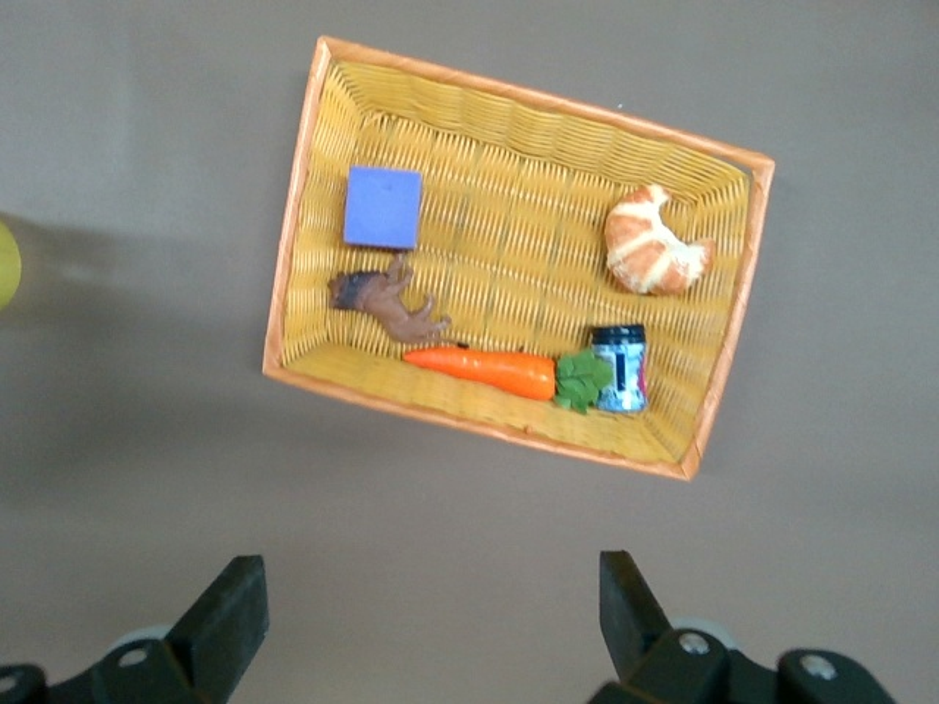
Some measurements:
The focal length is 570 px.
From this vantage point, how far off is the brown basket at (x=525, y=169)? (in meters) 0.529 meters.
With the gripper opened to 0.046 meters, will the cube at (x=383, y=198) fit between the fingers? No.
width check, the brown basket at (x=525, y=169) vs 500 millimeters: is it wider No.
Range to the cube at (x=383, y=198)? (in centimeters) 46.9 centimeters.
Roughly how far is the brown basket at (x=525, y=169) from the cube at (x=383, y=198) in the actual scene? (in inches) 5.7 inches.
